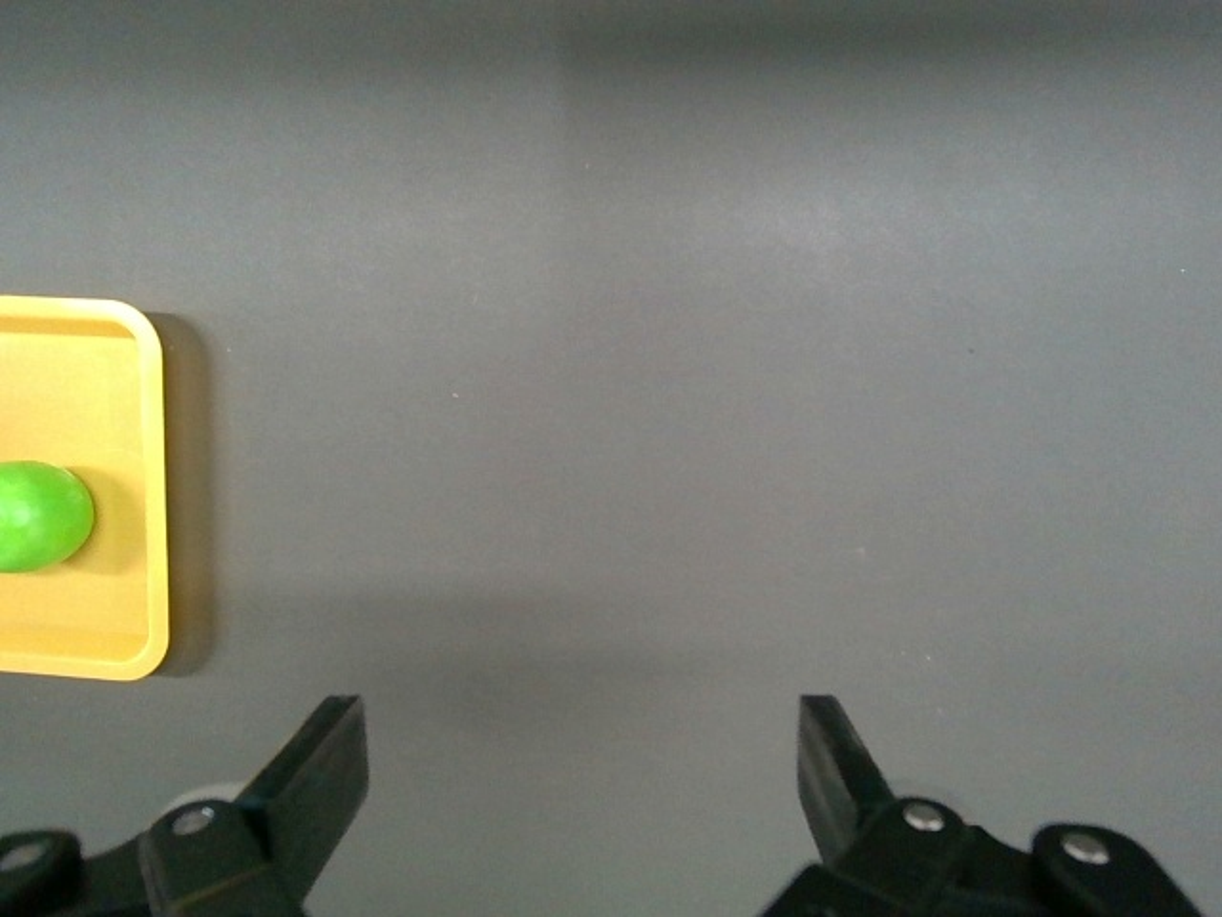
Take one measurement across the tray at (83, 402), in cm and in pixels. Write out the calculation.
True size ≈ 26.8 cm
Opposite edges: (84, 300), (84, 677)
Apparent size = 677 - 300 = 377 px
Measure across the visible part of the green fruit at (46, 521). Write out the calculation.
True size ≈ 6.9 cm
Opposite edges: (46, 465), (46, 566)
Apparent size = 566 - 465 = 101 px
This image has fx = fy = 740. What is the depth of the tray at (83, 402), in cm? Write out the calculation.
Depth = focal length · true size / apparent size = 740 · 26.8 / 377 = 52.6 cm
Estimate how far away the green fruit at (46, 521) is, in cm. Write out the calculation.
Depth = focal length · true size / apparent size = 740 · 6.9 / 101 = 50.6 cm
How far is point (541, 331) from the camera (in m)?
0.497
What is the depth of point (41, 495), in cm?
48.6
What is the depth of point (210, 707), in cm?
55.3
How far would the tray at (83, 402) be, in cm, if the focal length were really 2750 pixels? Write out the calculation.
Depth = focal length · true size / apparent size = 2750 · 26.8 / 377 = 195.5 cm
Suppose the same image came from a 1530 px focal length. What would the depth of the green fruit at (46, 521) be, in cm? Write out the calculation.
Depth = focal length · true size / apparent size = 1530 · 6.9 / 101 = 104.5 cm
